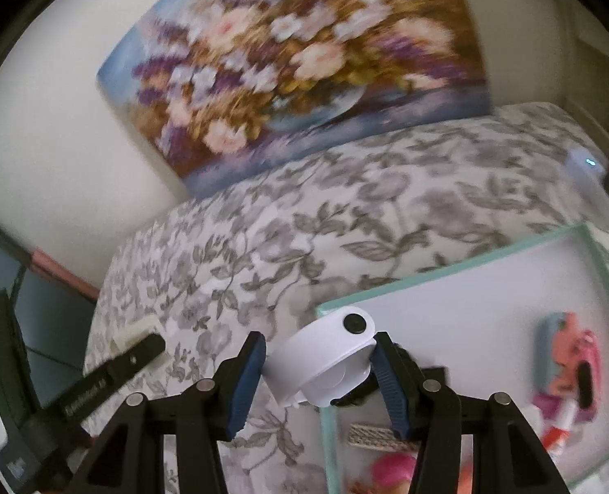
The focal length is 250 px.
**Tell me the distance from the camera to the point at (498,389). (Unit: inches) Number only.**
5.2

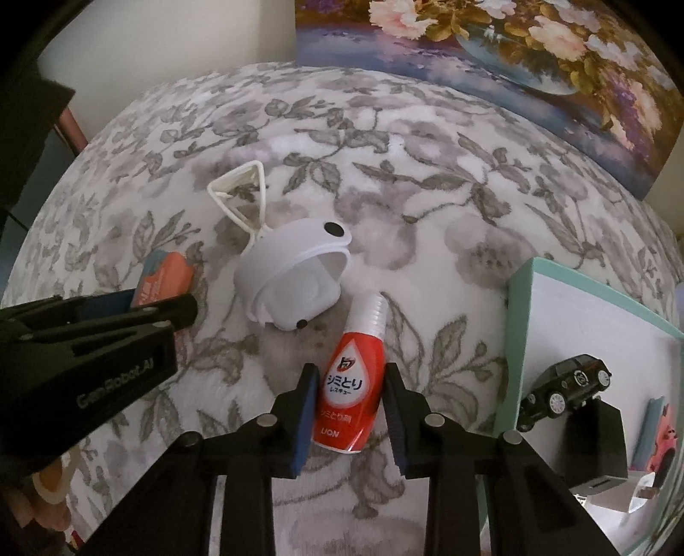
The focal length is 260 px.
**Tell me the distance from the camera to the point at (286,338). (Unit: inches) Number only.**
5.4

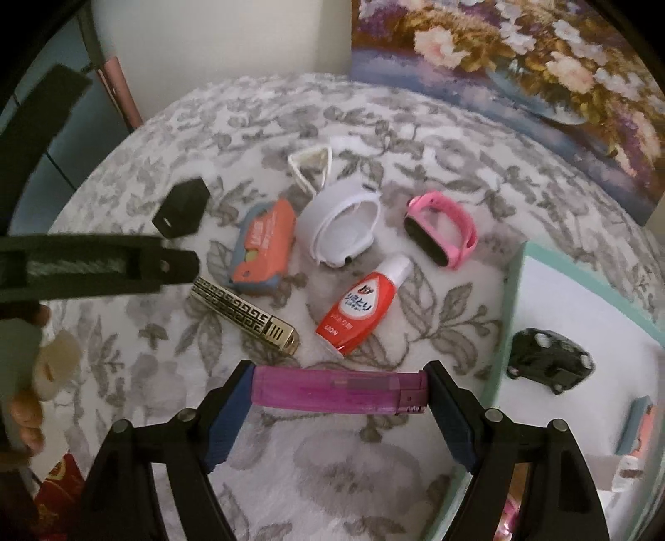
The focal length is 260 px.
**Tell me the distance from the camera to the point at (127,357). (Unit: inches) Number only.**
6.2

